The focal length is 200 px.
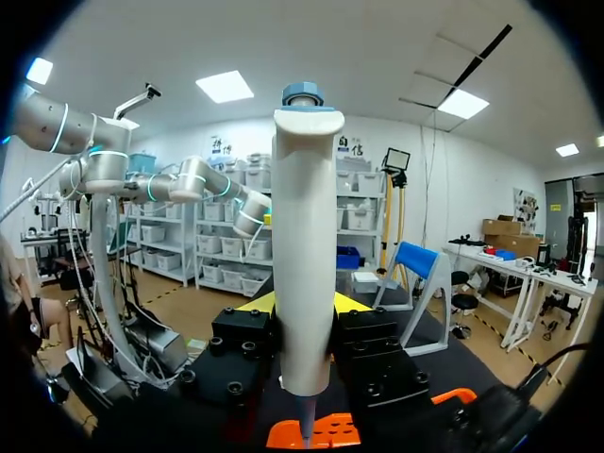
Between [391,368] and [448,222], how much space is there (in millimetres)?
3331

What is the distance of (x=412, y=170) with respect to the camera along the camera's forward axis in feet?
8.48

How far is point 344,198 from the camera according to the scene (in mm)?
2523

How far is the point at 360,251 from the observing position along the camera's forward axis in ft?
8.77

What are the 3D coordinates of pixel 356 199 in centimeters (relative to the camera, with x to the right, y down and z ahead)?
(63.5, -26.4, 246.3)

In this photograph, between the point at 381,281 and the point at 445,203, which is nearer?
the point at 381,281

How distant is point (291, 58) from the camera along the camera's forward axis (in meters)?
1.48

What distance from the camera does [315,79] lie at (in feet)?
6.10

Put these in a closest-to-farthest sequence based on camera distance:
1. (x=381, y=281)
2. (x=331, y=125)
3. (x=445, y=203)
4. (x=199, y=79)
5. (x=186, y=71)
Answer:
1. (x=331, y=125)
2. (x=381, y=281)
3. (x=186, y=71)
4. (x=199, y=79)
5. (x=445, y=203)

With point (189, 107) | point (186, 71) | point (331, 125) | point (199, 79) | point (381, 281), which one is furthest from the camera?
point (189, 107)

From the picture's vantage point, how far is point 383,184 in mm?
2158

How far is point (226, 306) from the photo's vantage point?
2.04m

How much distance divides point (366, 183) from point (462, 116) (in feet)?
6.24

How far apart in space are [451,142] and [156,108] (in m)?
4.79

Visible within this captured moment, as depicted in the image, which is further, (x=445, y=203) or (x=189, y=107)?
(x=445, y=203)

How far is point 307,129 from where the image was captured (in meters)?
0.06

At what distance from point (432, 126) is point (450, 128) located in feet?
1.12

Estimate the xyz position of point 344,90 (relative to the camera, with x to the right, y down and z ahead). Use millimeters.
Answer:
(473, -1586, 2021)

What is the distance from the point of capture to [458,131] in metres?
2.38

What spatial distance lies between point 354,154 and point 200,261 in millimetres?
2703

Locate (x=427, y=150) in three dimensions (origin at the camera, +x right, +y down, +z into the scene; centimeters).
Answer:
(188.5, -108.9, 255.6)

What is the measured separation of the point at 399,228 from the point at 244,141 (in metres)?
2.54

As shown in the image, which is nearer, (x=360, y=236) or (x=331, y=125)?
(x=331, y=125)
